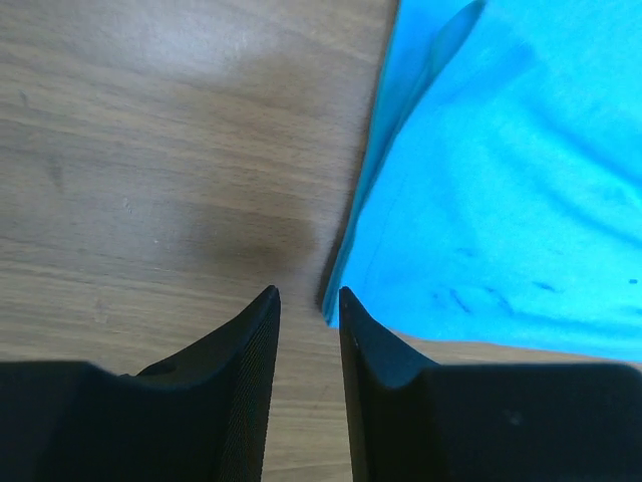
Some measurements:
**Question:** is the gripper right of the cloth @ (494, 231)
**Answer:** No.

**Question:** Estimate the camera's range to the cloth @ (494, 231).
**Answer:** Maybe 7.2 in.

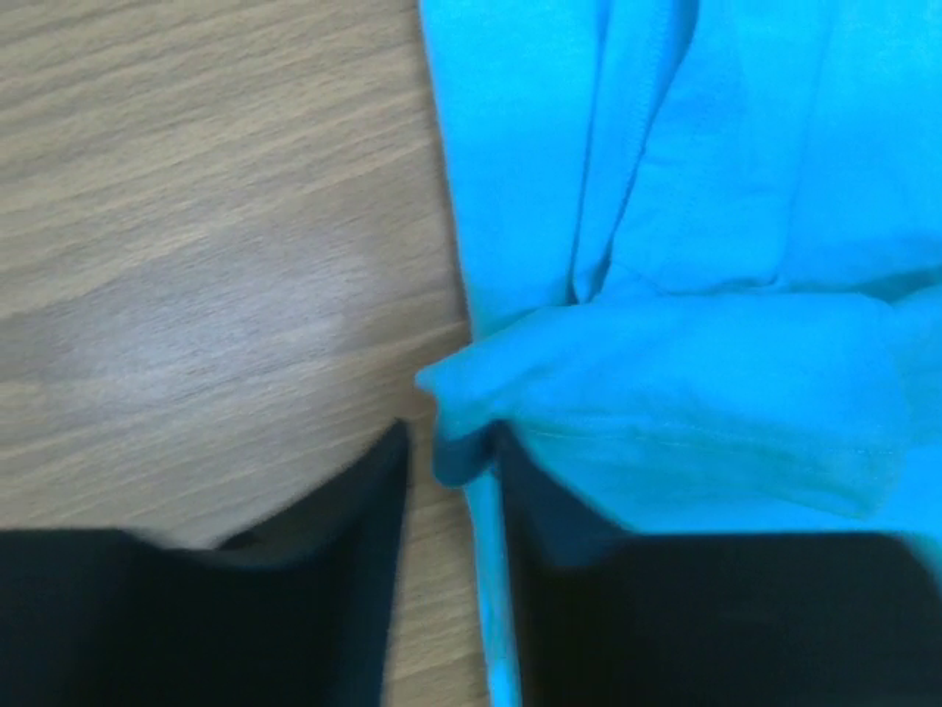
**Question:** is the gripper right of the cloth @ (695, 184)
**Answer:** No.

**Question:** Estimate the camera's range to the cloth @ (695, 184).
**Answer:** Maybe 6.4 in.

